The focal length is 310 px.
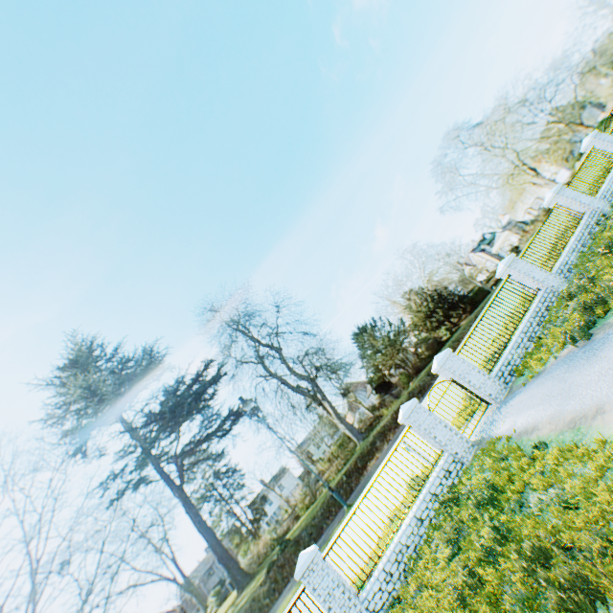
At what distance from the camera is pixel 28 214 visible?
2062 inches

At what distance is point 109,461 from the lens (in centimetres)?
5431

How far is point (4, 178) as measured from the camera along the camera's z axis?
49.8m

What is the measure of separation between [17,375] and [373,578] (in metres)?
65.8

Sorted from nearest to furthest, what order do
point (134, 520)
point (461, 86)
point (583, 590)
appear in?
1. point (583, 590)
2. point (134, 520)
3. point (461, 86)

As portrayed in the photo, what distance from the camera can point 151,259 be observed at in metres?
63.0

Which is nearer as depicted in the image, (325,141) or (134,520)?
(134,520)

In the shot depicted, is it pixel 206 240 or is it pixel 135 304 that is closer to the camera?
pixel 135 304

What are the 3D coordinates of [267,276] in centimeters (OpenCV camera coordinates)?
(-877, -682, 6931)

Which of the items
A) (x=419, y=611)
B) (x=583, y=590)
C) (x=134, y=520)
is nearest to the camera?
(x=583, y=590)

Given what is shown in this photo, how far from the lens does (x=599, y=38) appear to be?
46312 mm

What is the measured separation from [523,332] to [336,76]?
215ft

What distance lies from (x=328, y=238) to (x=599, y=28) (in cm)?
5236

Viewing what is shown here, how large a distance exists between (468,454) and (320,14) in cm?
7148

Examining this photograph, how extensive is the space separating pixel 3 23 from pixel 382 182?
65.4 m

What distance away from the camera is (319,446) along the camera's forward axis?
63281 mm

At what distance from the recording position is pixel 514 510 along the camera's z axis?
5.67 m

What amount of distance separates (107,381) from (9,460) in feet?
54.6

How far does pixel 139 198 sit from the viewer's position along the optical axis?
6019cm

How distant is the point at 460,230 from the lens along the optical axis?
2482 inches

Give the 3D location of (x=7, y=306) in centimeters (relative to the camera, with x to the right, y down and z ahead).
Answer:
(-5002, -8, 5122)

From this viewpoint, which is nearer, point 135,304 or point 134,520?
point 134,520

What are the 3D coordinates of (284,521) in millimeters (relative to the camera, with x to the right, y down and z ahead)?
(-4006, 39967, 56969)
